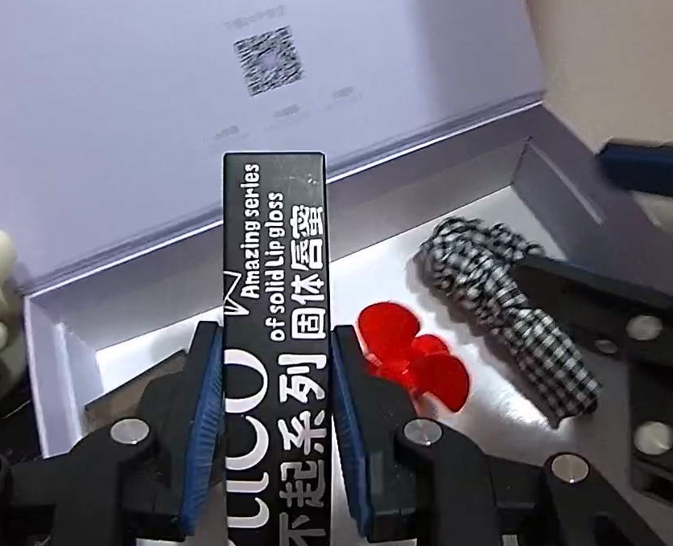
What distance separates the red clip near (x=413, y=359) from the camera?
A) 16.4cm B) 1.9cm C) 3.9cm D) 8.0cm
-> A
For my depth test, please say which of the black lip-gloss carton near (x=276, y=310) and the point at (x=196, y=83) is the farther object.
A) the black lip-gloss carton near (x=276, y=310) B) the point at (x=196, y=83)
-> B
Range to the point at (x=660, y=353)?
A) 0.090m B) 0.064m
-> A
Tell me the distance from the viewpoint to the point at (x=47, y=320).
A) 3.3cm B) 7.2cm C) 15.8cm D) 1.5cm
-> C
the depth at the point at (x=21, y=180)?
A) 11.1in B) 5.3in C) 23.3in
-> B
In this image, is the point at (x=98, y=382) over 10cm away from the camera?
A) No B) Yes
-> B
